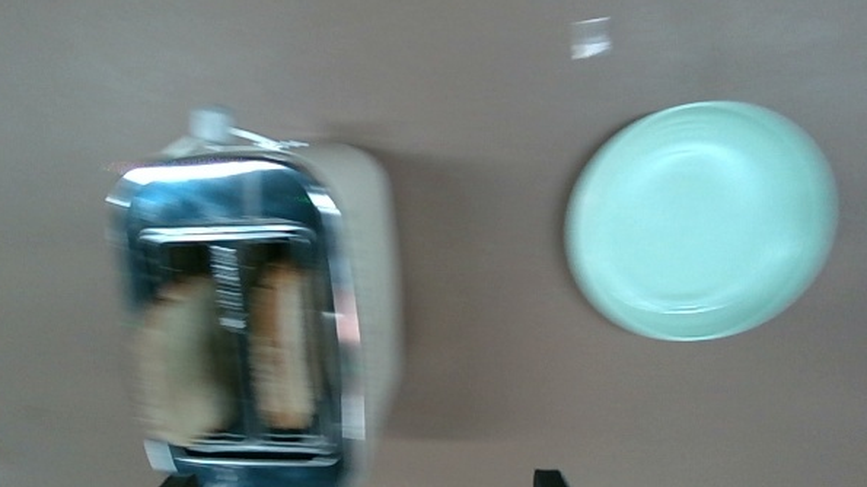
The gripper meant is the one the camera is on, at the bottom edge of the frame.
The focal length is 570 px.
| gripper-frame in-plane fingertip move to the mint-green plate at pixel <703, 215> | 26.2cm to the right, 8.2cm up. |
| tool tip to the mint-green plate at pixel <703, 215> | 42.1cm. |
